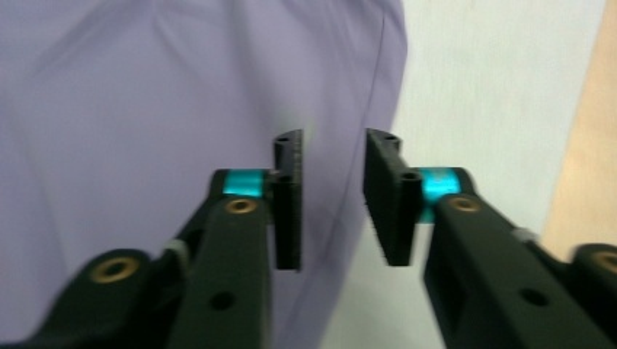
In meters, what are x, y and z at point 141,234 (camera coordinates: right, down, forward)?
(-0.078, 0.029, 0.148)

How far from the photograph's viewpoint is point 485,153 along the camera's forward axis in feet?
0.47

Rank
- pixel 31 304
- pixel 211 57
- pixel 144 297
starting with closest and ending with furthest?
pixel 144 297, pixel 31 304, pixel 211 57

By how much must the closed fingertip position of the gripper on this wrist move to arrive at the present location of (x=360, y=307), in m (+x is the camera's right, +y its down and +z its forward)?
(0.011, 0.045, 0.009)

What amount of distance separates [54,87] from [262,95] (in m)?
0.13

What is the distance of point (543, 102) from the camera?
15.4cm

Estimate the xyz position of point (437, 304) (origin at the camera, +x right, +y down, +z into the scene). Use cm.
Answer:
(3.2, 3.2, 7.7)

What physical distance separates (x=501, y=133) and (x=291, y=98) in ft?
0.34

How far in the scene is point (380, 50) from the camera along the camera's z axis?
7.05 inches

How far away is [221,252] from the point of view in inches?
2.42

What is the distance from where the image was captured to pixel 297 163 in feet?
0.31

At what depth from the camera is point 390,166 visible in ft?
0.29

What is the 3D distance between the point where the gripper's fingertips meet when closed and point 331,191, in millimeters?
29

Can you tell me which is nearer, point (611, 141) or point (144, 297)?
point (144, 297)

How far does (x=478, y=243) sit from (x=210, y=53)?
0.594 ft

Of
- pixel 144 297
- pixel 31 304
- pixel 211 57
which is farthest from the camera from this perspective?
pixel 211 57

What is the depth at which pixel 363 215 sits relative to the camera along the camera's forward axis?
0.14 m

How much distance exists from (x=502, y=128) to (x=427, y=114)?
0.116 ft

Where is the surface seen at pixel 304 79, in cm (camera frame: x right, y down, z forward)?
(-0.2, -5.2, 17.4)

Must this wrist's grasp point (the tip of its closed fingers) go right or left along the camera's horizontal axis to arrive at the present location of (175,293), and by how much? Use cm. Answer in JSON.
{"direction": "left", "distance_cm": 3.5}

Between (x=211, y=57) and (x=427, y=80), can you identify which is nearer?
(x=427, y=80)

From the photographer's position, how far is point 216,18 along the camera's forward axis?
0.662 ft

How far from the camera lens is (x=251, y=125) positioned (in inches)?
6.65

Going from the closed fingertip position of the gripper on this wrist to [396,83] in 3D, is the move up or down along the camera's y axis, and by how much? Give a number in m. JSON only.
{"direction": "up", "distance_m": 0.054}

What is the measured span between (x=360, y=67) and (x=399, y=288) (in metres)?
0.12

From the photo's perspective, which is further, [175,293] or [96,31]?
[96,31]

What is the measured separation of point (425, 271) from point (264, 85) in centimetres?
13.1
